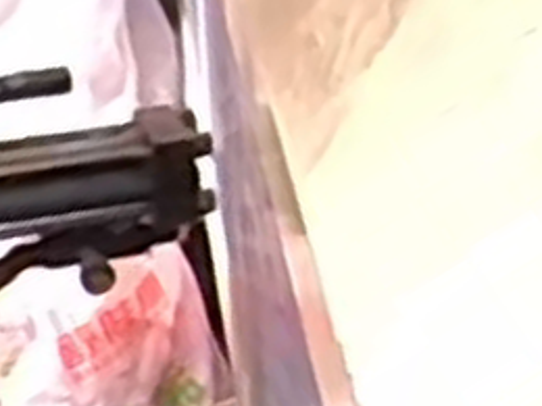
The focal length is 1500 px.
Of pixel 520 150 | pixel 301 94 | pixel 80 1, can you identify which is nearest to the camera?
pixel 520 150

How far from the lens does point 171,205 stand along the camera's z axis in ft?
3.711

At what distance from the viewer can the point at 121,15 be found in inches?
84.99

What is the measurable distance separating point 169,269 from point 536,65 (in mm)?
1467

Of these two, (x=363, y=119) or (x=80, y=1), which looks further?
(x=80, y=1)

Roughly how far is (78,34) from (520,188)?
5.235 ft

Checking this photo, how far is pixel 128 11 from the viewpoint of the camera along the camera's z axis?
2.193 meters

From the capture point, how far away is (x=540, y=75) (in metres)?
0.628

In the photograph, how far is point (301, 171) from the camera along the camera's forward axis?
0.788 meters

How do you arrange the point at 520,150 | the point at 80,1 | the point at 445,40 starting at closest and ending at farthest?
the point at 520,150, the point at 445,40, the point at 80,1

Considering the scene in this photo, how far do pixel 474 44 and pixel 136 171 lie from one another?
469 mm

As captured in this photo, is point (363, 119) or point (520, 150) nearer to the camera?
point (520, 150)

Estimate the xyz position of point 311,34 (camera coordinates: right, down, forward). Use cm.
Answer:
(2.3, -9.5, 85.3)

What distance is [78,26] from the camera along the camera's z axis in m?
2.174

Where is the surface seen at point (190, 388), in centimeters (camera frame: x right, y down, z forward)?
(-10.9, 25.5, 208.7)

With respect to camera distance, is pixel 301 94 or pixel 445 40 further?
pixel 301 94

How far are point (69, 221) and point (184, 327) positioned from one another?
0.975 meters

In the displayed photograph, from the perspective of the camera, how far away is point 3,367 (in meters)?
1.958

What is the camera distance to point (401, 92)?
721 millimetres

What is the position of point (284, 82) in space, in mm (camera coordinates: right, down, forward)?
(8, -67, 840)

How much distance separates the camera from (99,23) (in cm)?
215.9

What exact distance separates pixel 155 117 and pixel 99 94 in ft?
3.534

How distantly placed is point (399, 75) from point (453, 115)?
65 mm
